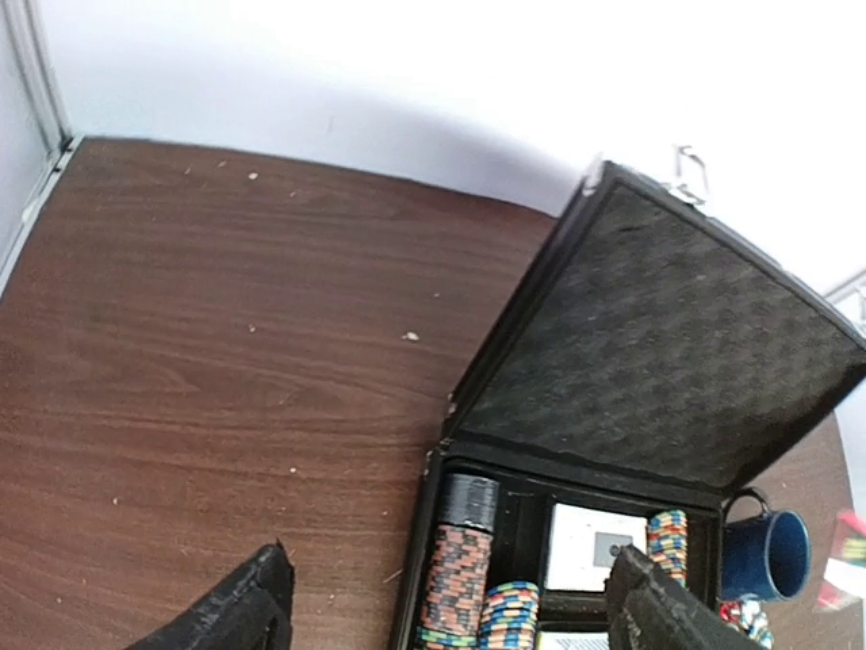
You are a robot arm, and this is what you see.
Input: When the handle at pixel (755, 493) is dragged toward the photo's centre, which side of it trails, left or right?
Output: right
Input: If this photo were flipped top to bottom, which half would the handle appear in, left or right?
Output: right
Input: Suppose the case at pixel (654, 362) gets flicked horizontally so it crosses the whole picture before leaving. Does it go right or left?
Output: left
